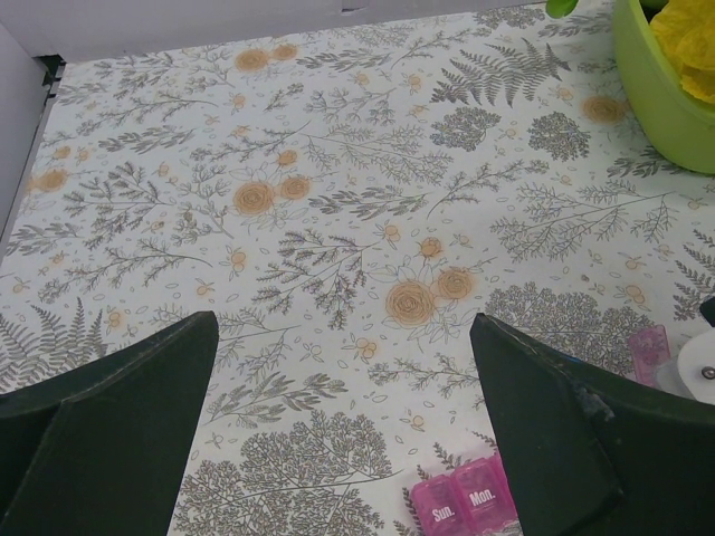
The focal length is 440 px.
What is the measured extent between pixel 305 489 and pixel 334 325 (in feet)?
0.399

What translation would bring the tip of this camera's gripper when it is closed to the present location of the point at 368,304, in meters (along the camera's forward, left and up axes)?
(0.212, -0.017, -0.009)

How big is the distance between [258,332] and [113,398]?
27.7 centimetres

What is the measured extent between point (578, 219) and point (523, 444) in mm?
328

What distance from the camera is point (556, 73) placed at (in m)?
0.463

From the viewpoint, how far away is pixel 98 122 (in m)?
0.488

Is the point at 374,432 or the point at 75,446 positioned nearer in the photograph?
the point at 75,446

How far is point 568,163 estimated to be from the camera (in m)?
0.409

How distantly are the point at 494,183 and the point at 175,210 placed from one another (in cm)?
30.3

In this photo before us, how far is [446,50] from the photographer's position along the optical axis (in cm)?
49.3

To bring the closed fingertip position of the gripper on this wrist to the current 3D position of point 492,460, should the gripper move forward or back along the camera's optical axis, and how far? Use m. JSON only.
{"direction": "forward", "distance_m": 0.132}

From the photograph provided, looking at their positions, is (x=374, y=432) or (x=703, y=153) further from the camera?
(x=703, y=153)

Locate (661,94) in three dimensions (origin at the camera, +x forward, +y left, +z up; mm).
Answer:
(359, -260, 147)

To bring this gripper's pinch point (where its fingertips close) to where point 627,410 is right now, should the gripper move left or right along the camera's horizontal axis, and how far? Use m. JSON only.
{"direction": "right", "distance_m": 0.047}

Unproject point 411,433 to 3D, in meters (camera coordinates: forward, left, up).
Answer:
(0.314, -0.045, -0.116)

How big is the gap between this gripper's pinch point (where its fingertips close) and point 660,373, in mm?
147

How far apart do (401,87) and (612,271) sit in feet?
0.918

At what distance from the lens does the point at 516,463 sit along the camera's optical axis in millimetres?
113

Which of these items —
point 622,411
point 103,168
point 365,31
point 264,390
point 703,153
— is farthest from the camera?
point 365,31

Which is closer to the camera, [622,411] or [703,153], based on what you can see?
[622,411]

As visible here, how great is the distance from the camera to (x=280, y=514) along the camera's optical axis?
29.7cm

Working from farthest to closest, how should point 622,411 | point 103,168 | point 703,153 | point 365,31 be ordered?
point 365,31
point 103,168
point 703,153
point 622,411

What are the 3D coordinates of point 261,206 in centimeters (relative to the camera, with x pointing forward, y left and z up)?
(41.6, 8.2, 6.3)

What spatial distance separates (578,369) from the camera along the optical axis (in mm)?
96

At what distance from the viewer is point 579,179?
40.0cm

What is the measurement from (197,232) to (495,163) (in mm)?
289

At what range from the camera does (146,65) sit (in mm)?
526
